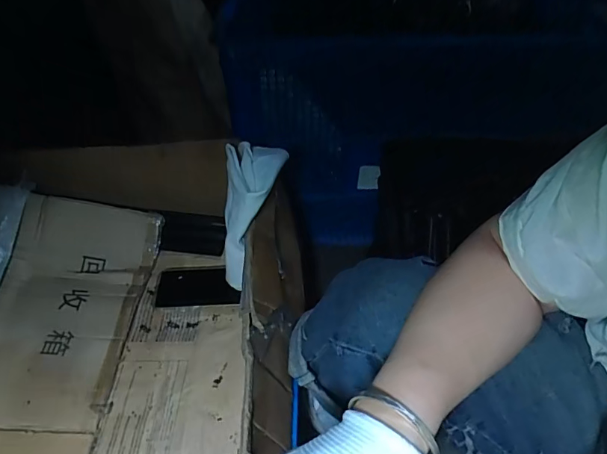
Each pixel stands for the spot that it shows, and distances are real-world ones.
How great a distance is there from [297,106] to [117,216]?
14.40 inches

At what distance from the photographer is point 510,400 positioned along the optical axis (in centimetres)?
39.7

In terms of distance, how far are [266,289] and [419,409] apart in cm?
32.0

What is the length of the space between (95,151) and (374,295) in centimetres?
49.9

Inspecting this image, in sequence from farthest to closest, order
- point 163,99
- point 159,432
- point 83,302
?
point 163,99, point 83,302, point 159,432

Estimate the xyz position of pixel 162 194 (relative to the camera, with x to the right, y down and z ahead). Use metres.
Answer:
(-0.240, -0.055, 0.769)

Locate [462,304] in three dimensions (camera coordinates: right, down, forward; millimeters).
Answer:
(120, 59, 342)

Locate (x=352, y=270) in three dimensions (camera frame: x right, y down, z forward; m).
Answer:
(0.049, 0.044, 0.452)

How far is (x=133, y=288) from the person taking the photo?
682 mm

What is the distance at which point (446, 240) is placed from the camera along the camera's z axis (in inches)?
30.76

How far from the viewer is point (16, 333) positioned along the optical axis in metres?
0.628

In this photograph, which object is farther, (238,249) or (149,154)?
(149,154)

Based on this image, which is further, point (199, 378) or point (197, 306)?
point (197, 306)

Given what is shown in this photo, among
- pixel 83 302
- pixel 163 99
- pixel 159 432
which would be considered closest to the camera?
pixel 159 432

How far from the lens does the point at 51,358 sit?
61.3 cm

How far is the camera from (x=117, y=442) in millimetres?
558

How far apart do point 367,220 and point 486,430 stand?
63.1 cm

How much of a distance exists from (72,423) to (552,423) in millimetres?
537

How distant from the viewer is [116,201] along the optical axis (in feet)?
2.549

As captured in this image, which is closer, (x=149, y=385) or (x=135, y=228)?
(x=149, y=385)

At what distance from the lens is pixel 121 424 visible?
571 millimetres

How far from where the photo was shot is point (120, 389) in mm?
597

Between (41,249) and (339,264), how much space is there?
59.2 cm
